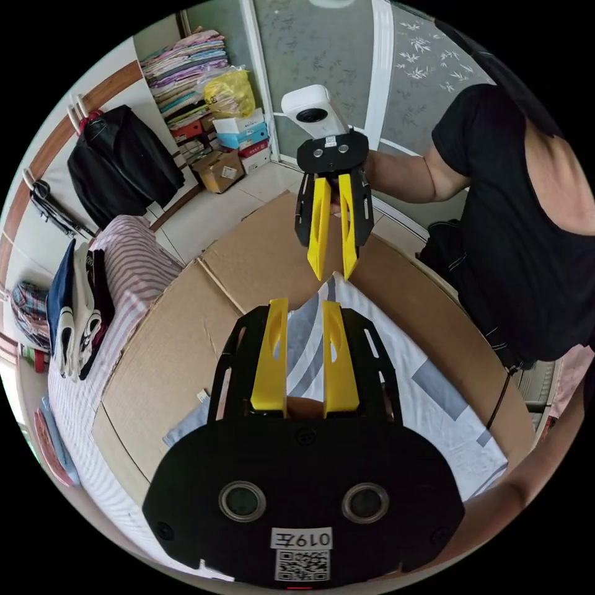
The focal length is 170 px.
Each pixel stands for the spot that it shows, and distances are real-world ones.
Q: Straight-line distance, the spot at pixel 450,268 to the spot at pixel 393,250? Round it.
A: 17 centimeters.
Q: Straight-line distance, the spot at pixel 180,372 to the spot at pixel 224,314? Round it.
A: 15 centimeters.
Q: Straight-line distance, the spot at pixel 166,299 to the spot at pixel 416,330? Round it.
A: 50 centimeters.
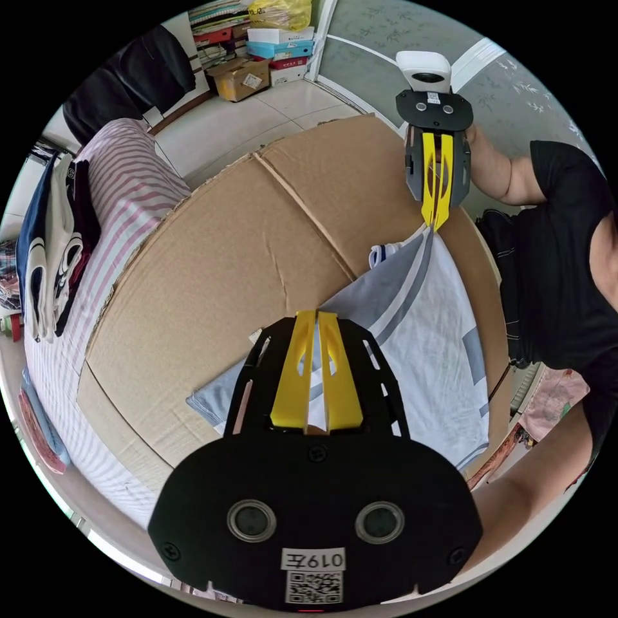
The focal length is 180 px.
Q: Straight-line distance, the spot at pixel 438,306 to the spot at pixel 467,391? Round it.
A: 24 centimeters.
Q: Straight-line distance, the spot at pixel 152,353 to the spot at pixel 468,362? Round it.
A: 58 centimeters.
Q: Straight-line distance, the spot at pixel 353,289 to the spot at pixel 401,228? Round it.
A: 13 centimeters.
